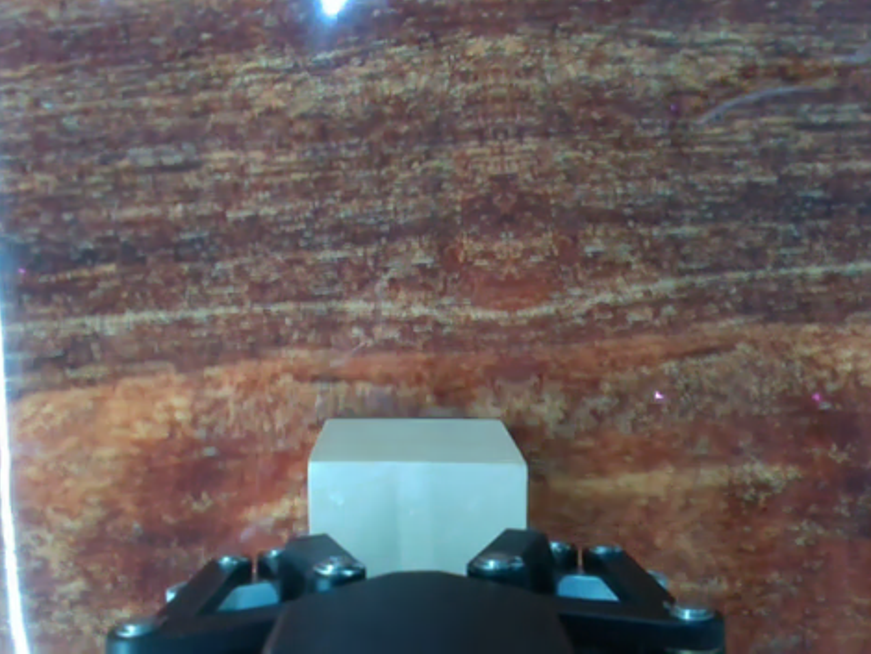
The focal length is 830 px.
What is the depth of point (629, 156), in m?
0.283
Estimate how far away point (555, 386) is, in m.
0.285
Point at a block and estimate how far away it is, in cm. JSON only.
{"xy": [416, 480], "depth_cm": 18.5}
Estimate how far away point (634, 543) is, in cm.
28.7
